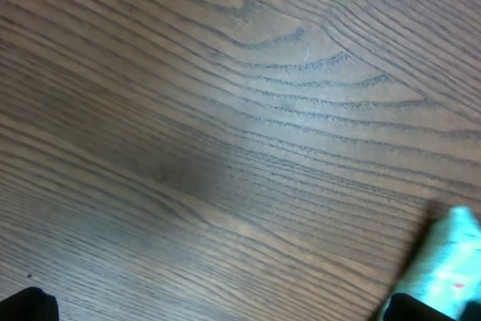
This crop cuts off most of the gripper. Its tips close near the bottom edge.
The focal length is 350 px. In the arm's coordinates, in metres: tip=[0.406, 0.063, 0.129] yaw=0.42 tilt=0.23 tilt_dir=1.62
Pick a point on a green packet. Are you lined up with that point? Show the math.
Green packet: at (474, 265)
Going straight down, the gripper lands at: (198, 187)
Error right in the image ≈ 0.183 m
Error up in the image ≈ -0.049 m
Image right, in the arm's axes = (cos(yaw), sin(yaw)) = (cos(0.42), sin(0.42)) = (0.913, 0.408)
Image up, in the arm's axes = (-sin(yaw), cos(yaw)) = (-0.408, 0.913)
Move = error right * image right + error up * image up = 0.183 * (0.913, 0.408) + (-0.049) * (-0.408, 0.913) = (0.187, 0.030) m
New position = tip + move = (0.406, 0.063) + (0.187, 0.030) = (0.593, 0.093) m
Distance to move = sqrt(0.187^2 + 0.030^2) = 0.189 m
Lined up (within 0.02 m)? 0.189 >= 0.02, so no
